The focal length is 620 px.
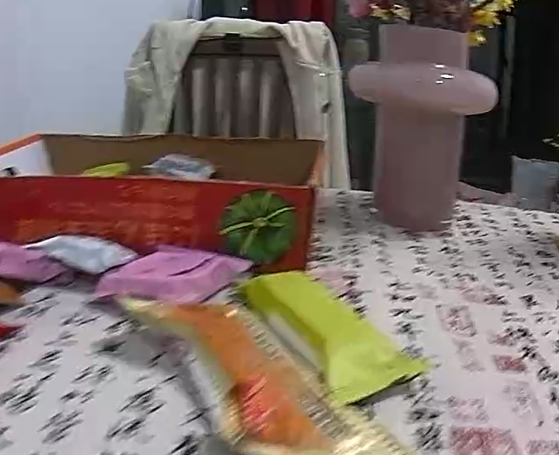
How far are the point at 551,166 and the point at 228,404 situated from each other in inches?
147.51

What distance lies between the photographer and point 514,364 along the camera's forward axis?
13.72 inches

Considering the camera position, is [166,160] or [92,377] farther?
[166,160]

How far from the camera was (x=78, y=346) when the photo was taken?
33.4cm

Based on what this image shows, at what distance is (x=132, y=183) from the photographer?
446 mm

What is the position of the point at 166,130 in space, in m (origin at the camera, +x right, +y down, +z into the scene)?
(-0.260, -0.235, 1.442)

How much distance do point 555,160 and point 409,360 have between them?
12.279 feet

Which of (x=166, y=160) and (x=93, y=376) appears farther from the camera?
(x=166, y=160)

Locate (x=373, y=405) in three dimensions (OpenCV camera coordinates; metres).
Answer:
(0.048, 0.087, 0.295)

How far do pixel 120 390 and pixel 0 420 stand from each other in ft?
0.21

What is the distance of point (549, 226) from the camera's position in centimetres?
67.4

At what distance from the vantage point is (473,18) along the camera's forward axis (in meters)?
0.57

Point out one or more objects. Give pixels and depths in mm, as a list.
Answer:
- red cardboard box [121,219]: 456 mm
- silver packet [84,252]: 410 mm
- orange packet [270,405]: 252 mm
- green bar [328,335]: 325 mm

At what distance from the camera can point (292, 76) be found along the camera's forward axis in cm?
138.5

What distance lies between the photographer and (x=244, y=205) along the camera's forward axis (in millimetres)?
444

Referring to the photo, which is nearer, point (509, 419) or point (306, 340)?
point (509, 419)

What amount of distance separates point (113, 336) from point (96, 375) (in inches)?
1.78

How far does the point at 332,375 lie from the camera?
0.985ft
